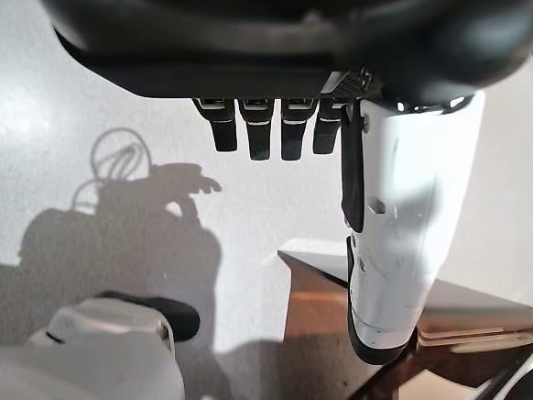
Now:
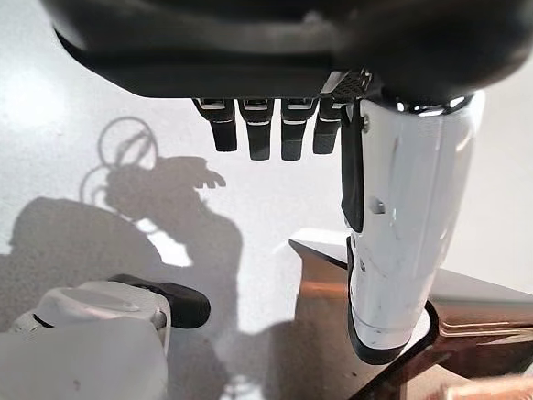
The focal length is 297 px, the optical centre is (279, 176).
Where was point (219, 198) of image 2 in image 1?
[207, 210]
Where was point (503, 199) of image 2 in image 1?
[490, 206]
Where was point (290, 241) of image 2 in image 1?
[279, 252]
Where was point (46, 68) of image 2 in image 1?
[34, 82]
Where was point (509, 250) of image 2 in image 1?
[497, 256]
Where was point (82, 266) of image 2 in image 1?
[70, 281]
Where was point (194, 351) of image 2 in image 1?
[184, 365]
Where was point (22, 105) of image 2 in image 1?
[9, 119]
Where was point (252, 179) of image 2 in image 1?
[242, 190]
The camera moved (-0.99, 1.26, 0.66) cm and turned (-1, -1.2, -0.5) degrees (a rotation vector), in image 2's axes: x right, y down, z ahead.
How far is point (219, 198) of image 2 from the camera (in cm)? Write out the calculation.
Match in image 1: (207, 210)
Lens distortion: small
With the camera's turn undone = (207, 210) rotated by (1, 1.2, 0.5) degrees = (213, 204)
Disparity in x = 213 - 219 = -6 px, too small to triangulate
Depth ≈ 62.4 cm
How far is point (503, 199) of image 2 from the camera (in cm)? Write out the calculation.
Match in image 1: (490, 206)
Lens distortion: small
With the camera's turn undone = (490, 206) rotated by (1, 1.2, 0.5) degrees = (499, 203)
Disparity in x = 499 - 503 = -4 px, too small to triangulate
Depth ≈ 103.4 cm
